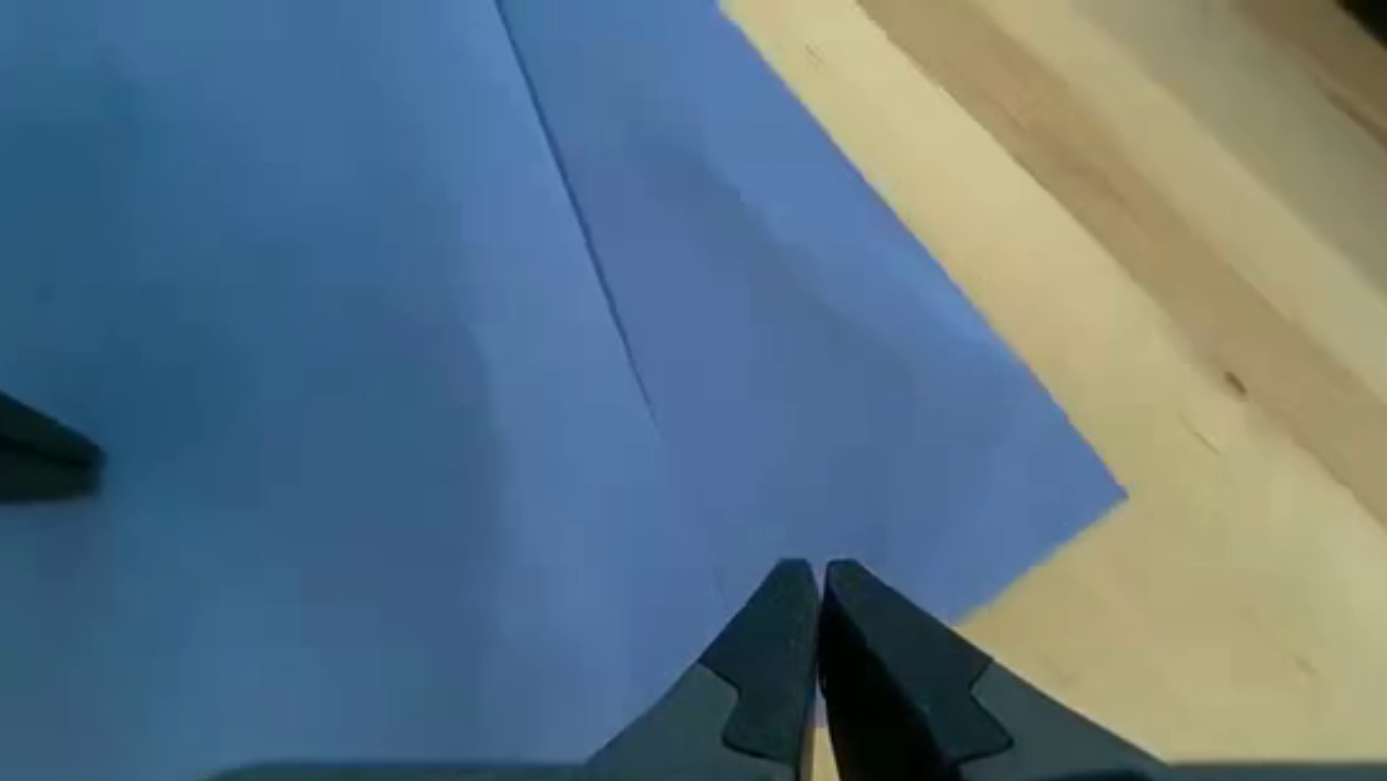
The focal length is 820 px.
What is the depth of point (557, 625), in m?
0.164
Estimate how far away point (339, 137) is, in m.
0.174
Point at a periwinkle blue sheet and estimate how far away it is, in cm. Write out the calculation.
Pixel: (483, 393)
Edges: (109, 454), (1090, 454)
Size in pixels = 1090 - 109 = 981 px
Physical size ≈ 20.7 cm
Distance = focal length * physical size / size in pixels = 820 * 20.7 / 981 = 17.3 cm
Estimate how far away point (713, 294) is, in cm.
16.0
